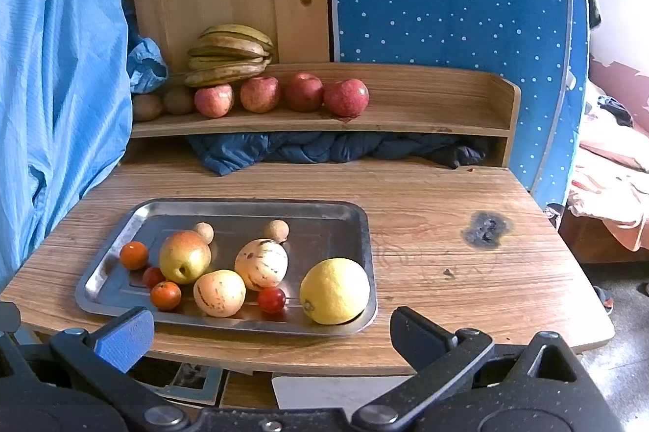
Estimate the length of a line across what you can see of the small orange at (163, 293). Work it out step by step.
Actual span: about 2.8 cm
Opposite edges: (155, 285), (176, 306)
Span in pixels = sqrt((176 - 155)^2 + (306 - 285)^2) = 30 px
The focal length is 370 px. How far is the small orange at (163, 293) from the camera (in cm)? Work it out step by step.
Distance from the camera = focal length * actual span / span in pixels = 370 * 2.8 / 30 = 34.5 cm
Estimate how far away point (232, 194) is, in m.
0.514
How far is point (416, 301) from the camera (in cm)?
32.6
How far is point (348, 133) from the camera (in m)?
0.552
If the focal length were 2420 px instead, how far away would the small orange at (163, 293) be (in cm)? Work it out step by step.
Distance from the camera = focal length * actual span / span in pixels = 2420 * 2.8 / 30 = 225.9 cm
